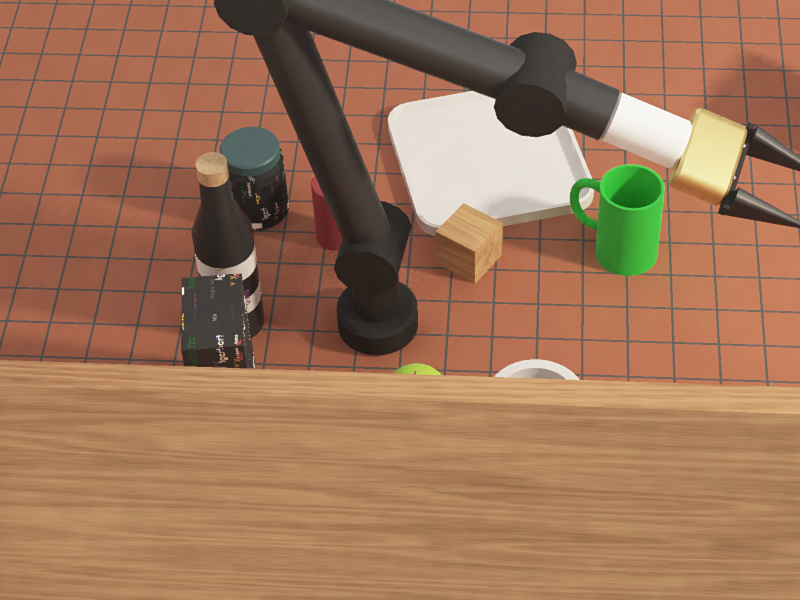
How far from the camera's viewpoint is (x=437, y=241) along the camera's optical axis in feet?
6.32

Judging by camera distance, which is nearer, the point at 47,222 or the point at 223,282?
the point at 223,282

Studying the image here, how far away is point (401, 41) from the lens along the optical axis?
1.58m

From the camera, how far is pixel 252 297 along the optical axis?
1.86m

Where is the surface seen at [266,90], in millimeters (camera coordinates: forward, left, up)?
(2141, 156, 244)

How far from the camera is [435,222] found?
6.529 ft

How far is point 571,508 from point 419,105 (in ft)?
3.28

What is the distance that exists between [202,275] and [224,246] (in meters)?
0.06

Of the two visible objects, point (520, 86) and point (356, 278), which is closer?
point (520, 86)

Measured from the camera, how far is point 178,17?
2231mm

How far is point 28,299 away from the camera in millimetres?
1941

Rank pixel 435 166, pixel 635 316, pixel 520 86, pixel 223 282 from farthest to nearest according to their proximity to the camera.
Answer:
1. pixel 435 166
2. pixel 635 316
3. pixel 223 282
4. pixel 520 86

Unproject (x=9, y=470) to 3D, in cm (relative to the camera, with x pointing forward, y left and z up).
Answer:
(118.3, 25.2, -11.0)

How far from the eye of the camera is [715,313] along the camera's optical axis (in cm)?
189.7

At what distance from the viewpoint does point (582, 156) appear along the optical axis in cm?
203.2

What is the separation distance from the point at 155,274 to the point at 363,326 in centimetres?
25.2

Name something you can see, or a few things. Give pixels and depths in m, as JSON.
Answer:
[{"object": "tray", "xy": [482, 163], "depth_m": 2.046}, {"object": "cube", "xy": [469, 243], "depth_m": 1.904}]

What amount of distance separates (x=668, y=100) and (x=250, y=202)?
50.7 centimetres
